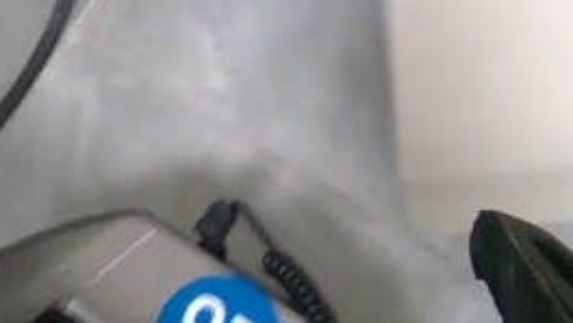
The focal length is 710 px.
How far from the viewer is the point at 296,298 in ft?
2.31

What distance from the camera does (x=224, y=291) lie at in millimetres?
700

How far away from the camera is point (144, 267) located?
71.8 centimetres

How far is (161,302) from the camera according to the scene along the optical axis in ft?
2.30

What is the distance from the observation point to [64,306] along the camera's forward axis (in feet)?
2.32
